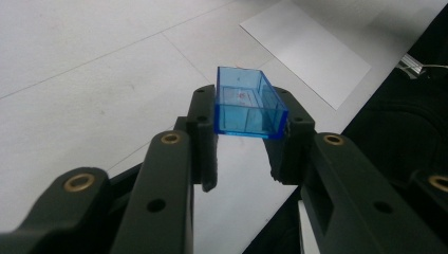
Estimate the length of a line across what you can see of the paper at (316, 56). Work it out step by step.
Physical size ~ 14.3 cm
Edges: (263, 13), (353, 87)
Apparent size = sqrt((353 - 263)**2 + (87 - 13)**2) = 117 px
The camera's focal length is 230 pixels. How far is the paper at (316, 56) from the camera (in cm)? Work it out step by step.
Depth = focal length * physical size / apparent size = 230 * 14.3 / 117 = 28.1 cm
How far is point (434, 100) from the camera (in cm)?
29.3
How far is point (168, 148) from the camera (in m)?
0.075
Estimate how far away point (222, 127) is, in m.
0.091
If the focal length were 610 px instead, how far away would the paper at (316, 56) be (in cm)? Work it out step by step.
Depth = focal length * physical size / apparent size = 610 * 14.3 / 117 = 74.6 cm
